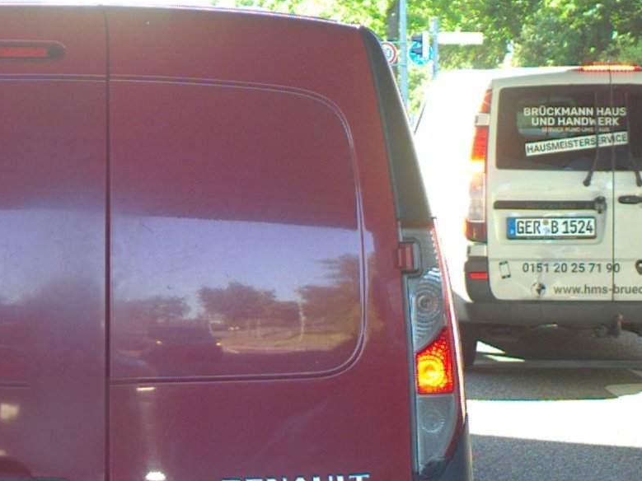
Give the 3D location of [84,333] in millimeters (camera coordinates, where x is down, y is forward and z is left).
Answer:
(165, 5074, 426)

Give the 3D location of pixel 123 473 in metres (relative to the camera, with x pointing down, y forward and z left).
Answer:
(0.42, 5.07, 0.35)

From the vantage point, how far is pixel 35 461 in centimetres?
502

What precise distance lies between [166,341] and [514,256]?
1152 centimetres

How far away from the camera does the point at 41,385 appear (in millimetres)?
5068

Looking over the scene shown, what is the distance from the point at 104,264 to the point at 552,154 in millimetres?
11512

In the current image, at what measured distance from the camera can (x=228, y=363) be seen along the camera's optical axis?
16.7ft

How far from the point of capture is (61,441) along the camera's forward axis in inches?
199

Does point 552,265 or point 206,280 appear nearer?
point 206,280

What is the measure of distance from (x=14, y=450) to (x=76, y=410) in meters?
0.13

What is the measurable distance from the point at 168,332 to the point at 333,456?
375 mm

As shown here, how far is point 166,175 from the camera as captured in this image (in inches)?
201

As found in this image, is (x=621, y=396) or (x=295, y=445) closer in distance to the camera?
(x=295, y=445)

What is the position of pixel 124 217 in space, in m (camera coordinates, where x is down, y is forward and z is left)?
(-0.04, 5.07, 0.35)

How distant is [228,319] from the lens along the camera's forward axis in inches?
201

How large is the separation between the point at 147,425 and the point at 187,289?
25 cm

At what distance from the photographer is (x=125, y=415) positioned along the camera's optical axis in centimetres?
507

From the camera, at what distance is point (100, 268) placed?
5091 millimetres

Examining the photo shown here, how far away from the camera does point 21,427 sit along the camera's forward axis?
5.08m

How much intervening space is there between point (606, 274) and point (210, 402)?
38.0 feet

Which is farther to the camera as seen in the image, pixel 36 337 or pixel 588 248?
pixel 588 248
